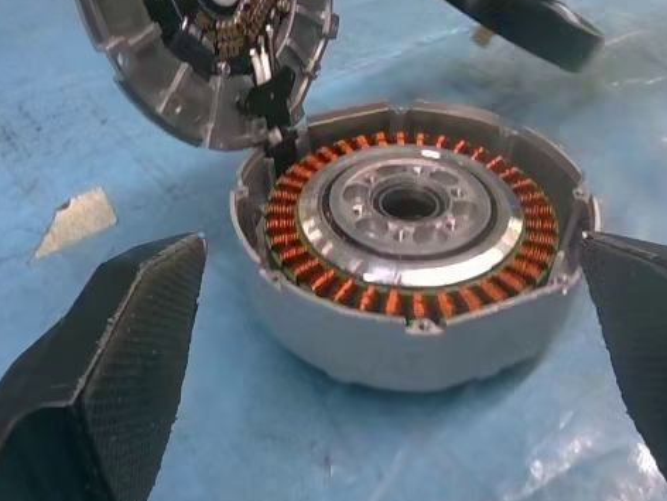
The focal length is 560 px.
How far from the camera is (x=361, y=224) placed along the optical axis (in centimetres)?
14.2

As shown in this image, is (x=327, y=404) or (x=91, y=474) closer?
(x=91, y=474)

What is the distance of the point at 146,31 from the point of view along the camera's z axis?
0.121m

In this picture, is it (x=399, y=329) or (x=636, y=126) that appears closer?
(x=399, y=329)

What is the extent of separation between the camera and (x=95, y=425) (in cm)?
6.4

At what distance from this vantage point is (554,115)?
24.0cm

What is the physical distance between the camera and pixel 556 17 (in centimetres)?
20.5

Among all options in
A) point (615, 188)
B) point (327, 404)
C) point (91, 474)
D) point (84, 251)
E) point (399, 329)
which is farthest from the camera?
point (615, 188)

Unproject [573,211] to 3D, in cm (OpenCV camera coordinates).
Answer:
(6.3, -1.0, 14.5)

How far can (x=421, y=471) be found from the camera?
0.125 m

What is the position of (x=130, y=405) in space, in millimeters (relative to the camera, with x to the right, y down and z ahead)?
(-26, 20, 73)

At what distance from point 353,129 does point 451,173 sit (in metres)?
0.038

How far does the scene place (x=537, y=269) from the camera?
0.133 metres

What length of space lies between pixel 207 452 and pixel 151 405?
54mm

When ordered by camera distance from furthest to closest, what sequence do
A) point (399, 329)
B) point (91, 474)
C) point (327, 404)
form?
point (327, 404) > point (399, 329) > point (91, 474)

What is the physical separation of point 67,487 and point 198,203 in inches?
5.45

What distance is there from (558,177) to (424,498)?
91 millimetres

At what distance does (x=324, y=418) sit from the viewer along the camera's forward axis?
0.441ft

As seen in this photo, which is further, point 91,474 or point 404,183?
point 404,183

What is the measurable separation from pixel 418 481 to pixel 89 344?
0.273 ft

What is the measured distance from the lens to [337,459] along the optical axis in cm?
12.7

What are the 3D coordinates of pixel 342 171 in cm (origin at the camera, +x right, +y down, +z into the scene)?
(0.3, -2.3, 16.0)

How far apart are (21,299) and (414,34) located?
0.236 meters
